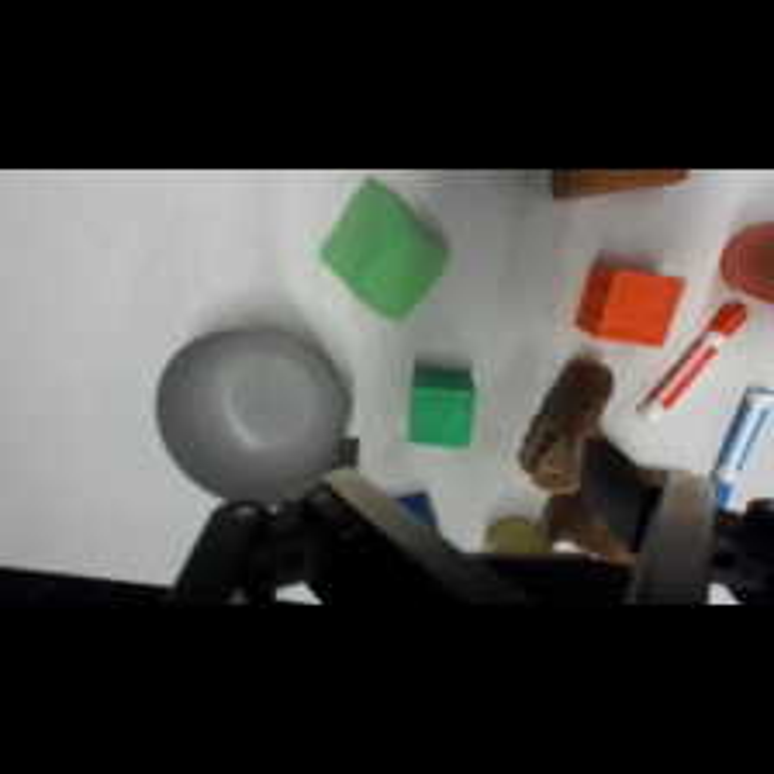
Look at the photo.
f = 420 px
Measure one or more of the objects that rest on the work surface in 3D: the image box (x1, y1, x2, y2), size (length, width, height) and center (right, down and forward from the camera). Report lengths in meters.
orange cube block: [577, 266, 684, 349]; [0.061, 0.056, 0.052]; [0.199, -0.071, 0.355] m
green cube block: [321, 180, 449, 318]; [0.099, 0.079, 0.049]; [-0.001, -0.115, 0.362] m
red marker: [639, 304, 750, 422]; [0.119, 0.023, 0.016]; [0.276, -0.022, 0.382] m
green cube block: [408, 370, 477, 449]; [0.062, 0.058, 0.052]; [0.051, 0.017, 0.397] m
brown stuffed toy: [518, 363, 615, 494]; [0.122, 0.047, 0.062]; [0.166, 0.035, 0.387] m
gray bowl: [155, 332, 346, 504]; [0.172, 0.157, 0.057]; [-0.131, 0.032, 0.417] m

